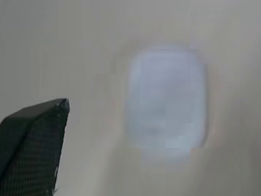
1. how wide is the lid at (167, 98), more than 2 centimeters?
Yes.
